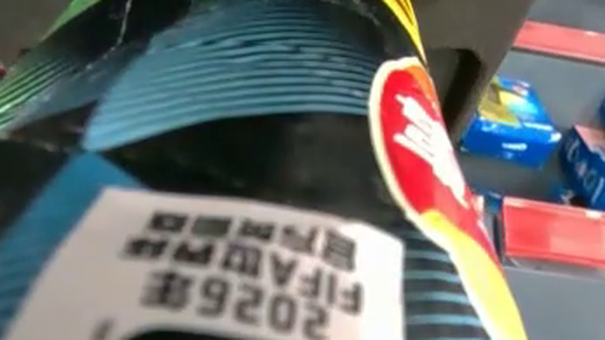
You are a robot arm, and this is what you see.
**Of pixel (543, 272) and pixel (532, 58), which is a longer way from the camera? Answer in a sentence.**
As for pixel (543, 272) and pixel (532, 58), the farther away is pixel (532, 58).

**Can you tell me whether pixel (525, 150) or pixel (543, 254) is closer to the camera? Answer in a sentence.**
Weighing pixel (525, 150) against pixel (543, 254) for camera distance, the nearer is pixel (543, 254).

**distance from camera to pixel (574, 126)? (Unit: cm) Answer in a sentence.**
The z-distance from the camera to pixel (574, 126) is 72.9cm.

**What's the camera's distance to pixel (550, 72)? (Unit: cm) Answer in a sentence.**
From the viewpoint of this photo, pixel (550, 72) is 70.0cm away.

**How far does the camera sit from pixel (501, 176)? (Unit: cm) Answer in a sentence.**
The camera is separated from pixel (501, 176) by 72.8cm.

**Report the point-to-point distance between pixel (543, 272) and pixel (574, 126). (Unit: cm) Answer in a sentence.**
Going straight from pixel (543, 272) to pixel (574, 126) covers 40.5cm.

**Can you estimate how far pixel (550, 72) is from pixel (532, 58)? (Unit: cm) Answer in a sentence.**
A string stretched from pixel (532, 58) to pixel (550, 72) would measure 3.0cm.

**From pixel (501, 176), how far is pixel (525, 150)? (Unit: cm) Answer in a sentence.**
The distance separating pixel (501, 176) and pixel (525, 150) is roughly 7.4cm.

